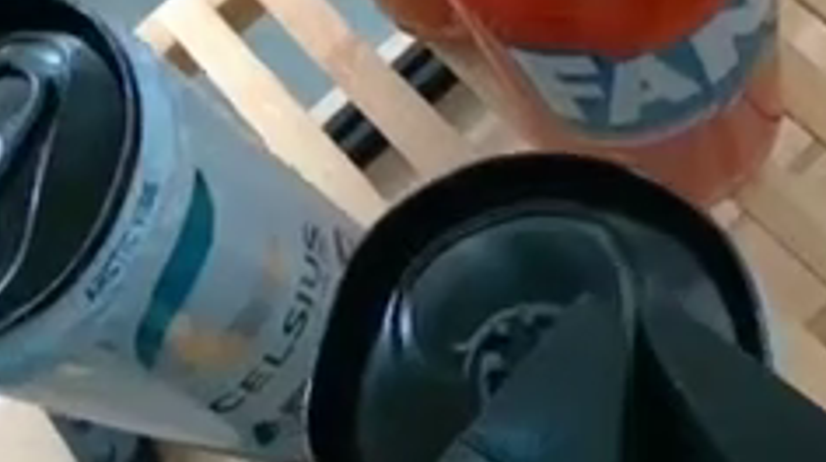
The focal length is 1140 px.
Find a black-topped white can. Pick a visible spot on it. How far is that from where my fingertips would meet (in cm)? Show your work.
Where the fingertips would meet: pixel (629, 348), depth ≈ 11.0 cm
Black-topped white can: pixel (61, 232), depth ≈ 15.0 cm
Ahead = object depth - fingertip depth = 15.0 - 11.0 = 4.0 cm
Right of the fingertips ≈ -7.1 cm
Down from the fingertips ≈ -0.8 cm
Straight-line distance = √(ahead² + right² + down²) = √(4.0² + (-7.1)² + (-0.8)²) = 8.2 cm
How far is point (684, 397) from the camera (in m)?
0.083
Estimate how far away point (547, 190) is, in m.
0.136
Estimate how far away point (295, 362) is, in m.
0.198
